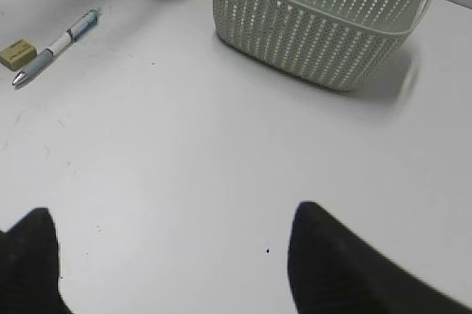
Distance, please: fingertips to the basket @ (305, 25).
Approx. 0.362m.

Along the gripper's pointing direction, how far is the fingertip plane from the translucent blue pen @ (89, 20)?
Approx. 0.426m.

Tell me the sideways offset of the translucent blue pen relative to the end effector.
0.087m to the left.

